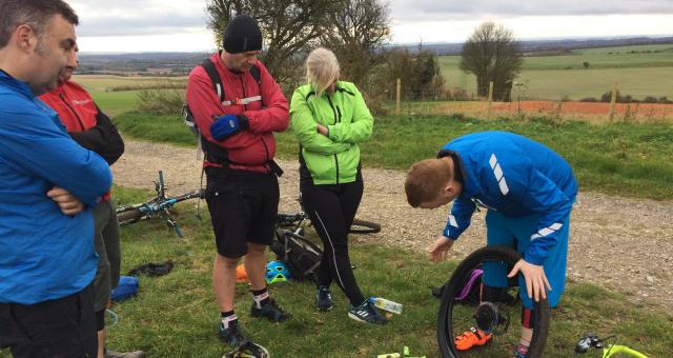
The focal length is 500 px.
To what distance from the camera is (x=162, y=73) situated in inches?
1100

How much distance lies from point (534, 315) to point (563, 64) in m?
69.3

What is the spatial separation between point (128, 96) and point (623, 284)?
30865 millimetres

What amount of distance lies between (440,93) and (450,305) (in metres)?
30.4

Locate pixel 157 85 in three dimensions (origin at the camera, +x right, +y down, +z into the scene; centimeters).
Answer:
(-808, -420, 2273)

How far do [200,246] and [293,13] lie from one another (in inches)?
615

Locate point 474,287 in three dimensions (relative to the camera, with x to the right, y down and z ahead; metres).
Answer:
(1.13, 0.89, 4.12)

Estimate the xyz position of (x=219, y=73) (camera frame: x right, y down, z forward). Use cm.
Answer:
(-81, -73, 346)

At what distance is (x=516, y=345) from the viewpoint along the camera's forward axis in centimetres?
367

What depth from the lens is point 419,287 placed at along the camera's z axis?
4.66m

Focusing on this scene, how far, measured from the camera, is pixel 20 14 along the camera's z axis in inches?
72.9

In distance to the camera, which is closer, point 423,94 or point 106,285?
point 106,285

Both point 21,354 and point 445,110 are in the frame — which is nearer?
point 21,354

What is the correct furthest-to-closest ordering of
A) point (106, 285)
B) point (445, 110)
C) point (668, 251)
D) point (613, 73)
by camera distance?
point (613, 73), point (445, 110), point (668, 251), point (106, 285)

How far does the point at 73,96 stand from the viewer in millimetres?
3047

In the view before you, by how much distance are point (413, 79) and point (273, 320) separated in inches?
1150

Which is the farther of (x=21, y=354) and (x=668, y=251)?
(x=668, y=251)

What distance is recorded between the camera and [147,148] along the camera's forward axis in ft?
46.3

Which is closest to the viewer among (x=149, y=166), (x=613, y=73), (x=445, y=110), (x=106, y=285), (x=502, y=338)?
(x=106, y=285)

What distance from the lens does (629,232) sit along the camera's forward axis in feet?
20.4

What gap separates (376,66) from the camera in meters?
27.3

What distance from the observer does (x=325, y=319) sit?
416cm

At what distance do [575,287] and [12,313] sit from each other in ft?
14.4
